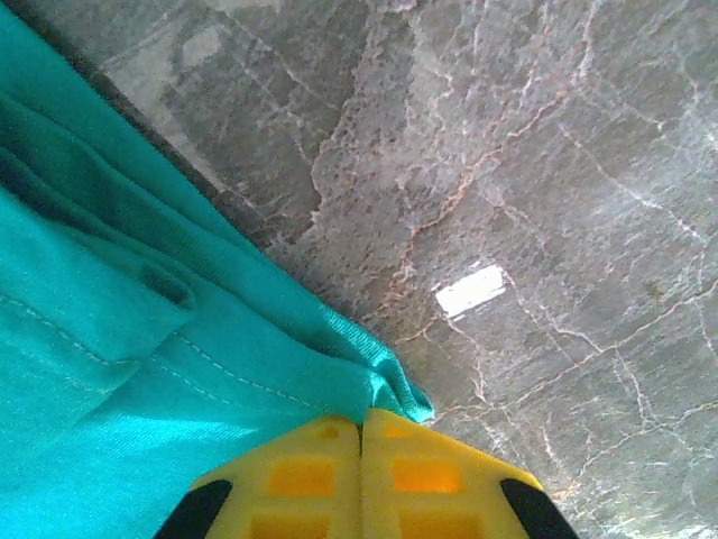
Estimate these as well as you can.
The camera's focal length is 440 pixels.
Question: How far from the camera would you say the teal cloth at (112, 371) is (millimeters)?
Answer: 74 mm

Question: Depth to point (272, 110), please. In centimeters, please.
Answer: 7.2 cm

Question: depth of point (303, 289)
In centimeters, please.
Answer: 8.3 cm

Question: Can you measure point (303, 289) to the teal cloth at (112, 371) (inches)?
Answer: 1.4 in

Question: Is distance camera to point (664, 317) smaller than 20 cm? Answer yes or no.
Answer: yes

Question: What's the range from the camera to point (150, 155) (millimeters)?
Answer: 71 mm

